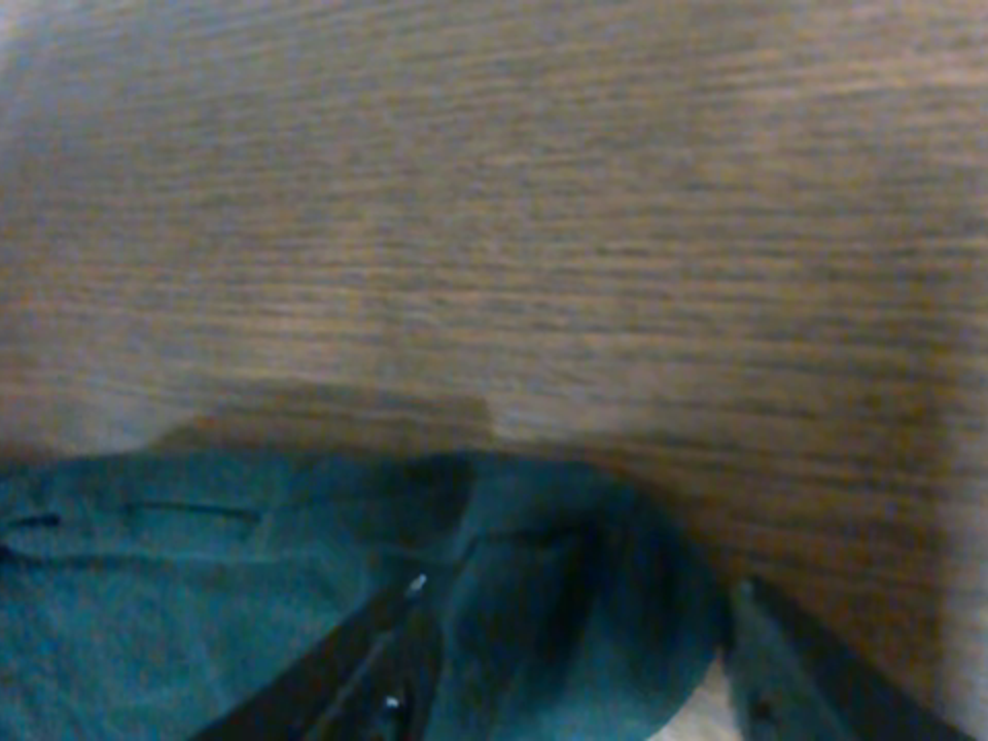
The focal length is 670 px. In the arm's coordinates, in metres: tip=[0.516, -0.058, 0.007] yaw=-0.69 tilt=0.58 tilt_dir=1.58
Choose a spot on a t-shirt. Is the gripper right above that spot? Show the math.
T-shirt: pixel (237, 556)
Spot straight below the gripper: (600, 594)
Offset right in the image ≈ -0.080 m
Offset up in the image ≈ -0.004 m
Image right, in the arm's axes = (cos(yaw), sin(yaw)) = (cos(-0.69), sin(-0.69)) = (0.771, -0.637)
Image up, in the arm's axes = (-sin(yaw), cos(yaw)) = (0.637, 0.771)
Move = offset right × image right + offset up × image up = -0.080 × (0.771, -0.637) + (-0.004) × (0.637, 0.771) = (-0.064, 0.048) m
Goal = tip + move = (0.516, -0.058) + (-0.064, 0.048) = (0.452, -0.010) m
Distance to move = √((-0.064)² + 0.048²) = 0.080 m
Lined up (within 0.02 m)? 0.080 ≥ 0.02, so no
